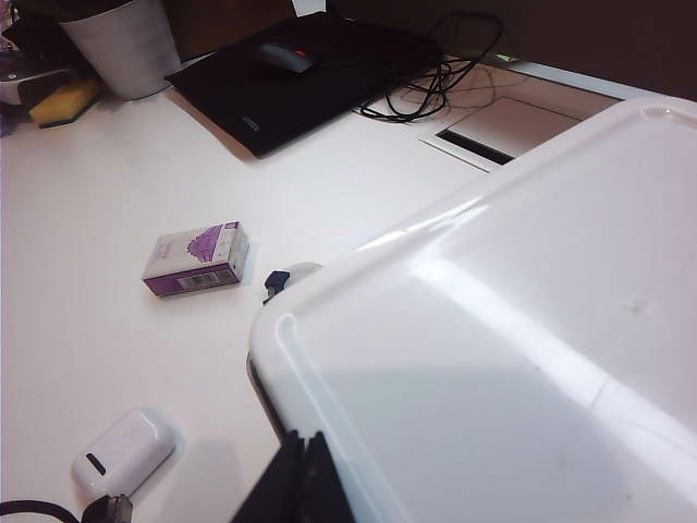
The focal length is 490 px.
**What's the straight-line gap from fingertip to the white-and-purple box near (195, 259)? Roughly is fine. Tell me briefly.**
The gap between the jaw tips and the white-and-purple box near (195, 259) is about 33 centimeters.

